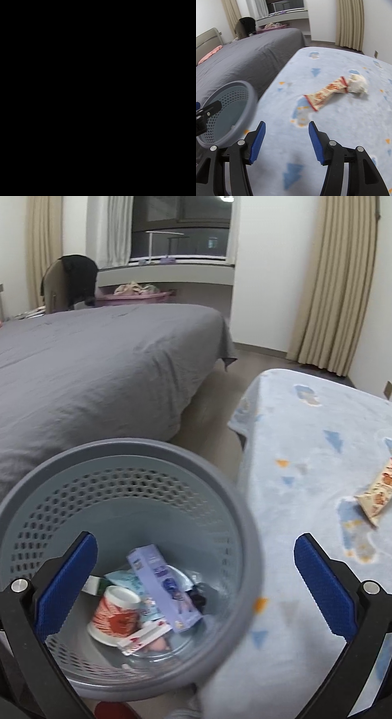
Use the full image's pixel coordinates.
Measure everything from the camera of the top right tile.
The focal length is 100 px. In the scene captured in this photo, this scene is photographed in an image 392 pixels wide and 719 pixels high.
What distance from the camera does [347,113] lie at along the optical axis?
203 mm

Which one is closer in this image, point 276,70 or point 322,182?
point 322,182

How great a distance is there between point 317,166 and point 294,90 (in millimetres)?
200

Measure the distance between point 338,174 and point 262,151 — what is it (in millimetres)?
163

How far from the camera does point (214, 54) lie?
118.7 centimetres

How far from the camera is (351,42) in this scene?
1388mm

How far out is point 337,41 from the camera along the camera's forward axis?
60.07 inches

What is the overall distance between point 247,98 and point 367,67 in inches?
20.91

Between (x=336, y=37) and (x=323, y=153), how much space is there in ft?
6.57

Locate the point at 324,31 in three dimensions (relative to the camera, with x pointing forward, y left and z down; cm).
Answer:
(156.1, -63.1, -133.3)

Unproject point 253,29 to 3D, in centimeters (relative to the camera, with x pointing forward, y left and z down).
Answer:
(158.6, 81.5, -146.9)

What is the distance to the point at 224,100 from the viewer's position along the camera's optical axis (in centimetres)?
34.9

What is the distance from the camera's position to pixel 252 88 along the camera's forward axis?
274mm

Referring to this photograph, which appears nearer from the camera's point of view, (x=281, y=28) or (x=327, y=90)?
(x=327, y=90)

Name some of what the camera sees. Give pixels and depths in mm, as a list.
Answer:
- wadded white tissue (358, 85): 202 mm
- pale blue patterned blanket (355, 122): 183 mm
- crumpled snack wrapper (326, 92): 215 mm

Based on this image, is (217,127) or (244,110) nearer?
(244,110)

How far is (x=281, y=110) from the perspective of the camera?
232 millimetres

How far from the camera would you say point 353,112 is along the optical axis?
0.20 meters
